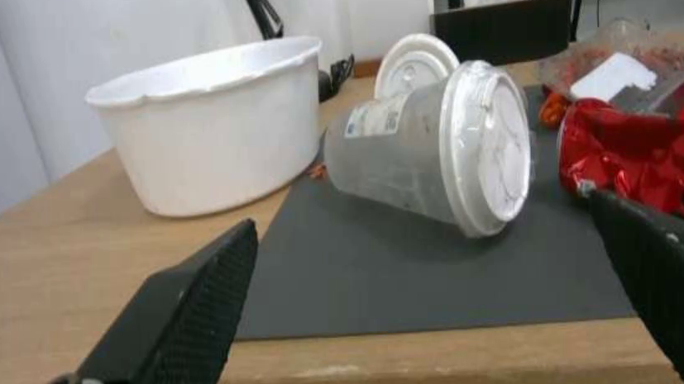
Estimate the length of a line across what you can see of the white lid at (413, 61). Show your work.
Physical size ~ 6.9 cm
Edge pixels: (378, 72), (451, 50)
Size in pixels = sqrt((451 - 378)**2 + (72 - 50)**2) = 76 px
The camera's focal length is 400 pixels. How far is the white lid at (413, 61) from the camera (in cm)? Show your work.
Distance = focal length * physical size / size in pixels = 400 * 6.9 / 76 = 36.3 cm
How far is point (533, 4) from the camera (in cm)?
65.2
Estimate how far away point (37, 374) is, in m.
0.23
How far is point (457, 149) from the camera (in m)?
0.23
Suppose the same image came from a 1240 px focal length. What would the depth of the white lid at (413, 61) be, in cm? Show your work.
Distance = focal length * physical size / size in pixels = 1240 * 6.9 / 76 = 112.6 cm
